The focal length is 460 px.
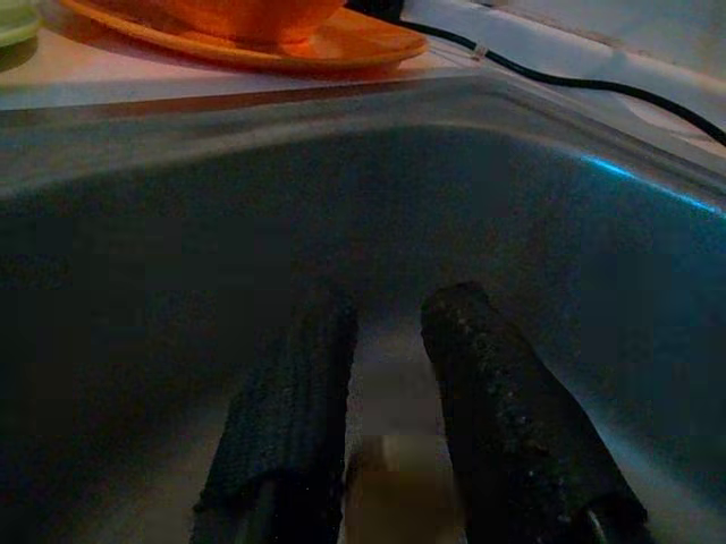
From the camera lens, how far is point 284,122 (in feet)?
0.661

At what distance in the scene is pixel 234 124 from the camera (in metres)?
0.189

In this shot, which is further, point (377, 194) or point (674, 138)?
point (674, 138)

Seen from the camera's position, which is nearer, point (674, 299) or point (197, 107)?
point (197, 107)

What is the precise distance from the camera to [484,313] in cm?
8.2

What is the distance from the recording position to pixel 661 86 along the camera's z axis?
0.299 metres

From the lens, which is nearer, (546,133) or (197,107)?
(197,107)

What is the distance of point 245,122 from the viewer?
19.2 cm

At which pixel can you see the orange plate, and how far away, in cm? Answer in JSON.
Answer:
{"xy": [352, 43], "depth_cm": 28.4}

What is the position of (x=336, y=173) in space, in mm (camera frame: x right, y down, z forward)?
(-12, -43, 216)

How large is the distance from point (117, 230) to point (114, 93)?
70 millimetres

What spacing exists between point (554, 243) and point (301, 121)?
0.532 ft

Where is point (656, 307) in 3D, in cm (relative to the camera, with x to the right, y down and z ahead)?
(16.4, 2.3, 25.3)

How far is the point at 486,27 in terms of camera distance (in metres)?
0.364

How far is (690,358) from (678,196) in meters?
0.090

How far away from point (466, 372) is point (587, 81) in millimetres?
325

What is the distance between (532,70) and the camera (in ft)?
1.129

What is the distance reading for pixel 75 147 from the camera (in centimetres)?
14.9
